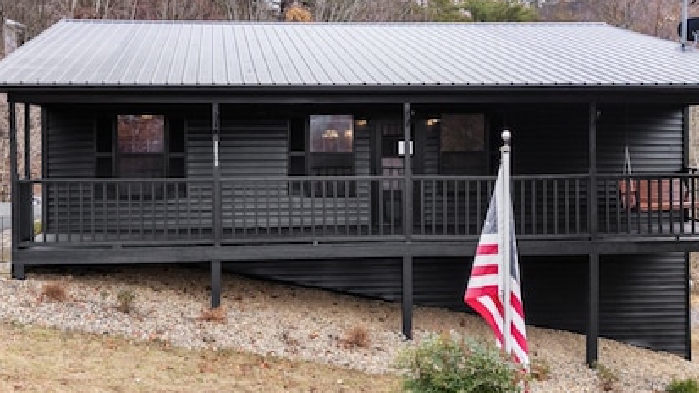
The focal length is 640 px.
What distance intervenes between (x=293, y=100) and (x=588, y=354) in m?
6.20

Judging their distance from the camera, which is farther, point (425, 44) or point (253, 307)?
point (425, 44)

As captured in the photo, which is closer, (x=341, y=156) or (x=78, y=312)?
(x=78, y=312)

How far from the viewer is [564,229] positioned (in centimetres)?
1153

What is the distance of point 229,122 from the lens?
11.4 m

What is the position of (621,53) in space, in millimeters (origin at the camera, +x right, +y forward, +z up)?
(5115, 12398, 2719)

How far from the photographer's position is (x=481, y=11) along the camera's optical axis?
33517 millimetres

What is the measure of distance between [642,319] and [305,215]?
23.4 feet

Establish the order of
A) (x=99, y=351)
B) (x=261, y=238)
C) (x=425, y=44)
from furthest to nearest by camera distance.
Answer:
(x=425, y=44) > (x=261, y=238) > (x=99, y=351)

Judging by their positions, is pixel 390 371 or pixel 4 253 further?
pixel 4 253

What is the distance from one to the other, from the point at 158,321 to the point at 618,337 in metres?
9.16

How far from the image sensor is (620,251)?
10670 millimetres

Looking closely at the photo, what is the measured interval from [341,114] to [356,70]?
4.71ft

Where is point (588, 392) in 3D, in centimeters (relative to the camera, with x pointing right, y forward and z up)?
(334, 951, -274)

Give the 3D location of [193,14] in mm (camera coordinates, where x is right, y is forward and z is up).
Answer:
(-7791, 30771, 9100)

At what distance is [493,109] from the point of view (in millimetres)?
12035

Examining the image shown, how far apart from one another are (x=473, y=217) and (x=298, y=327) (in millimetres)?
3909

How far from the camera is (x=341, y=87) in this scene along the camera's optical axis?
9.43 metres

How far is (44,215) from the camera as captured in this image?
9.94 m

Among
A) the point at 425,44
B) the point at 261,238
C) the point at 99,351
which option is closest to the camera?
the point at 99,351

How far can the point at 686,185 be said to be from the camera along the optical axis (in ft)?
41.1

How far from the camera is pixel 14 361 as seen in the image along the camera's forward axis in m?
6.90

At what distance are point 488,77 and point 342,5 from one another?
22.6m
